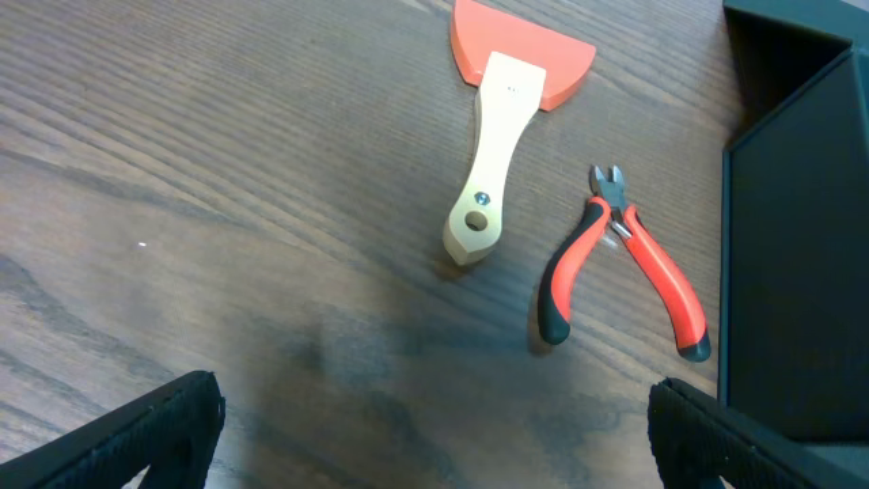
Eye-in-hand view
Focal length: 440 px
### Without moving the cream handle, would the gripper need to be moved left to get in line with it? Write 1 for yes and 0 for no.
0

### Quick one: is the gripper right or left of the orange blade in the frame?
Left

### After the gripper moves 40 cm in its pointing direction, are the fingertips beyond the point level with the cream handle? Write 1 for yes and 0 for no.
1

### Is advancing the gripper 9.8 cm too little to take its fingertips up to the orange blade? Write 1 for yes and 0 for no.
1

